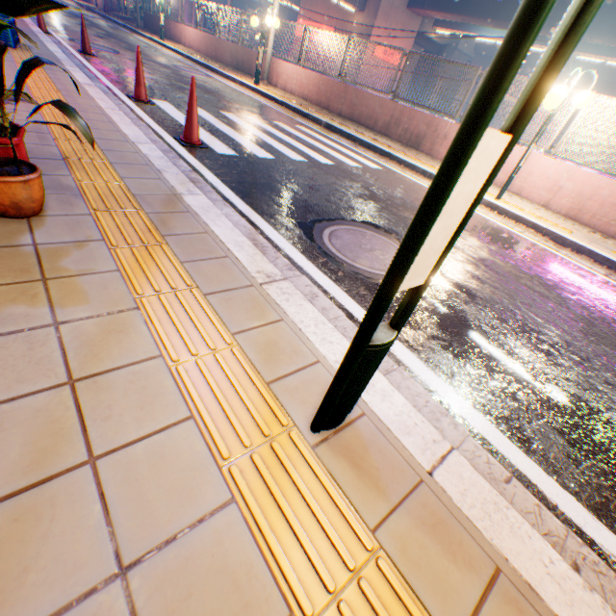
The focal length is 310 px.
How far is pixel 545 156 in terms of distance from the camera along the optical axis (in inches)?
286

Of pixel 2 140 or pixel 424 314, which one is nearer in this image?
pixel 2 140

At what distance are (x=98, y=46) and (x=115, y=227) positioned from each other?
13241 millimetres

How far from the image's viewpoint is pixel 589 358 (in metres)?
2.85

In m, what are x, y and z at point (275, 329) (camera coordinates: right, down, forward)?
(-0.18, 0.12, 1.71)

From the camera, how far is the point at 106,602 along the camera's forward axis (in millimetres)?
777

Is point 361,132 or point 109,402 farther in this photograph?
point 361,132

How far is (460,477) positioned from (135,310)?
1.69 meters

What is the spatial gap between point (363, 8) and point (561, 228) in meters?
35.3

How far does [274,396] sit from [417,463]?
0.67m

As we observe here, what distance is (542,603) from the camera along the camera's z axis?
1032 millimetres

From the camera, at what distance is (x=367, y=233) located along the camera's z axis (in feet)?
12.4

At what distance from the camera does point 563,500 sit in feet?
5.28

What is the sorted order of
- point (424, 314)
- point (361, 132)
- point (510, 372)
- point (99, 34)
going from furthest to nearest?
point (99, 34) → point (361, 132) → point (424, 314) → point (510, 372)

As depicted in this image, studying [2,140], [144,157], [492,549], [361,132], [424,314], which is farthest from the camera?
[361,132]

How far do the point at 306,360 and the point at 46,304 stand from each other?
1251mm

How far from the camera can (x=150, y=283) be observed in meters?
1.73

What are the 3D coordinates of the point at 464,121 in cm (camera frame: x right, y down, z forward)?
(31, -37, 61)

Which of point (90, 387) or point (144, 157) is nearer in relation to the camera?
point (90, 387)

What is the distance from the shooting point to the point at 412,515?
114 cm

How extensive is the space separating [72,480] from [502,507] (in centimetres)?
158

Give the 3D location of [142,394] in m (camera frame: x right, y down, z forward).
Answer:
(-0.65, 0.34, 1.22)

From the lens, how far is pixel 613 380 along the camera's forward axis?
2664 mm
